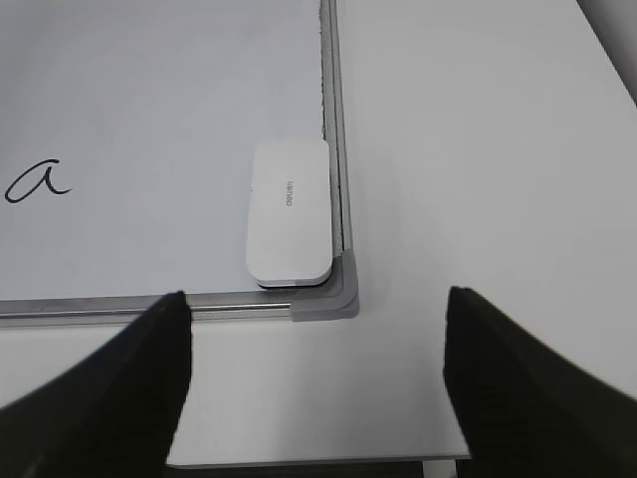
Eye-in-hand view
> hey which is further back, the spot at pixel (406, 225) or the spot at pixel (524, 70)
I think the spot at pixel (524, 70).
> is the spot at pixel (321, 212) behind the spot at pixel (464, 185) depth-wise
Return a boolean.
false
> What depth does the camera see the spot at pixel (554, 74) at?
About 49.2 cm from the camera.
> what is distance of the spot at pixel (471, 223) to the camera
38.9 cm, roughly.
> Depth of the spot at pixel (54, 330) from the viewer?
35.3 cm, roughly.
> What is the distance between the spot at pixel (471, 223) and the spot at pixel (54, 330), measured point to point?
Somewhere around 32.2 cm.
